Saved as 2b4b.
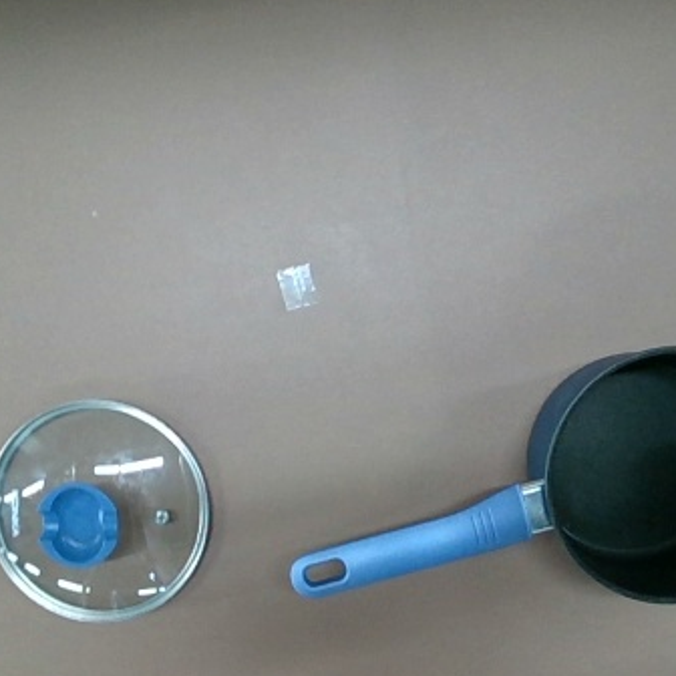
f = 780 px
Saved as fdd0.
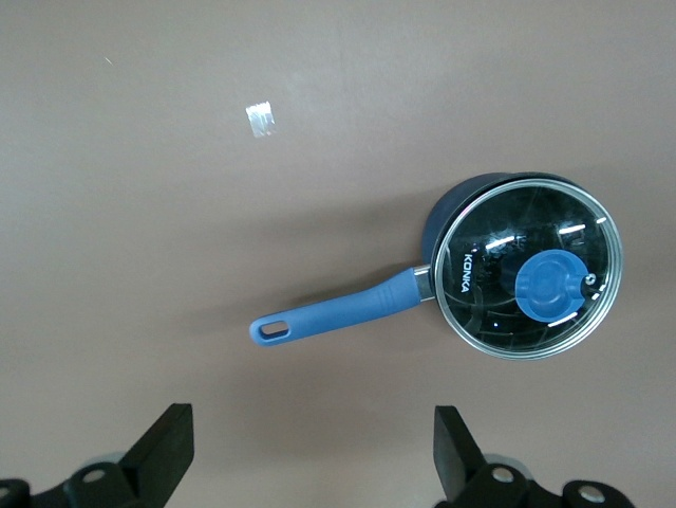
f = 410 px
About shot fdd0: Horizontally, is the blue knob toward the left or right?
right

